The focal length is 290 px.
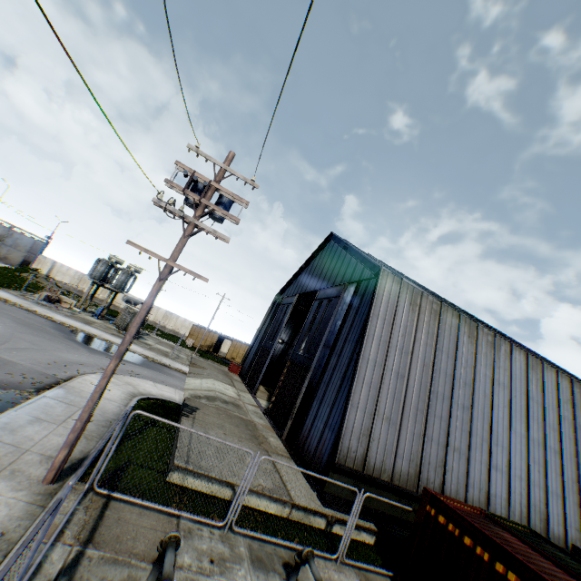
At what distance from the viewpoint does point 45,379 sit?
12875 millimetres

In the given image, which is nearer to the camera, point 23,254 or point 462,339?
point 462,339

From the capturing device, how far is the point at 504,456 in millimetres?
15305

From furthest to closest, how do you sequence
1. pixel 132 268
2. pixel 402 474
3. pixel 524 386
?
1. pixel 132 268
2. pixel 524 386
3. pixel 402 474

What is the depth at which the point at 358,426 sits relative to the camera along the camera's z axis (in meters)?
12.6

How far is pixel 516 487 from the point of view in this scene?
15016 millimetres

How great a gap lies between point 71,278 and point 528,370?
202ft

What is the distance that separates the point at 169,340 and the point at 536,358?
40342 millimetres

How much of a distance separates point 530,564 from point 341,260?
18.3 metres

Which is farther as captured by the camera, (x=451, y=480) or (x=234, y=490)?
(x=451, y=480)

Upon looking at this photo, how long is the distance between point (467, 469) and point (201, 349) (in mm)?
41408

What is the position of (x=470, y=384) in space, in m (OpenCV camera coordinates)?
(9.83, 5.12, 15.84)

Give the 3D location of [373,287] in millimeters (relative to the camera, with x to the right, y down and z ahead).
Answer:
(4651, -178, 16266)

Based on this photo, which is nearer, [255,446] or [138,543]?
[138,543]

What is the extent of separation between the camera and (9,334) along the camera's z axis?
16312mm

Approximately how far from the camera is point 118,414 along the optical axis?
12164 millimetres

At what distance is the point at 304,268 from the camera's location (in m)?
31.7

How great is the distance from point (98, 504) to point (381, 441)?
10543 mm

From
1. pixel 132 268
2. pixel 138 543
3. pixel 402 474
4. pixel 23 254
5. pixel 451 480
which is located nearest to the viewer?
pixel 138 543

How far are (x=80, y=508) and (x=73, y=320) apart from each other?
25.6m

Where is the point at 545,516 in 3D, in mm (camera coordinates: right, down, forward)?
(13326, 11806, 15203)

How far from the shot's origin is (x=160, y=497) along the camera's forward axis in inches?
331

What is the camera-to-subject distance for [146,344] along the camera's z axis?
31516 millimetres
